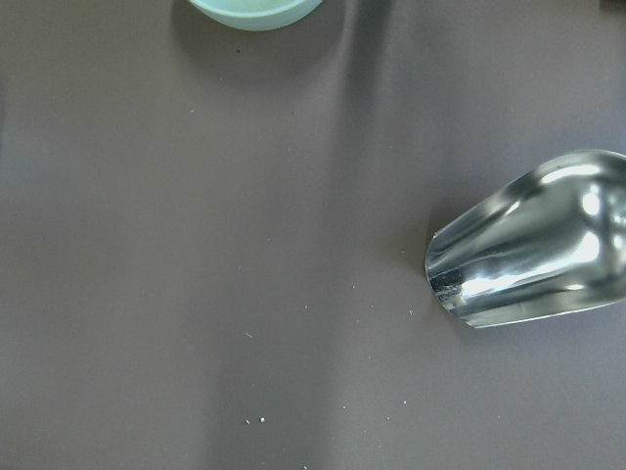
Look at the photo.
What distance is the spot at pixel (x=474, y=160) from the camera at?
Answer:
12.8 inches.
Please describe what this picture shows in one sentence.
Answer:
A shiny metal scoop lies at the right of a plain grey surface, with part of a pale green rounded object visible at the top edge and a few small specks scattered about.
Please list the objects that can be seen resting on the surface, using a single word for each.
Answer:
Scoop, bowl
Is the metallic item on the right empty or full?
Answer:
It is empty.
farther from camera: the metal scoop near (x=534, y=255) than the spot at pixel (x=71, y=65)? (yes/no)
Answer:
No.
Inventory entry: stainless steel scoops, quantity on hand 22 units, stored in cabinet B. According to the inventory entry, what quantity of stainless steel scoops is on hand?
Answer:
22 units
